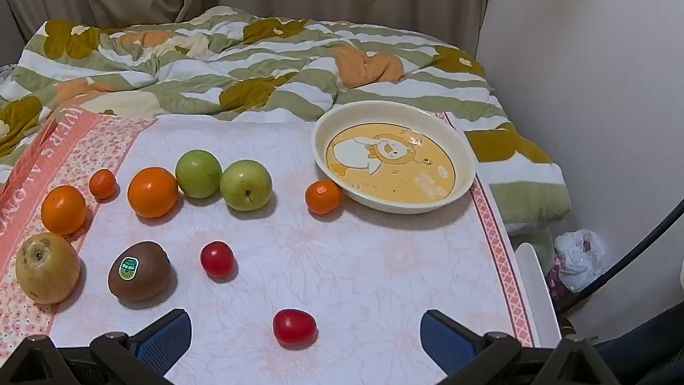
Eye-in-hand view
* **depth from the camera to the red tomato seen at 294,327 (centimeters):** 28.0
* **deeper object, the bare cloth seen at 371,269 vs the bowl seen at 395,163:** bowl
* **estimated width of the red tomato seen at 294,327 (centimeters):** 3.5
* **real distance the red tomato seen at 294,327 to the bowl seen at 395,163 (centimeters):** 25.0
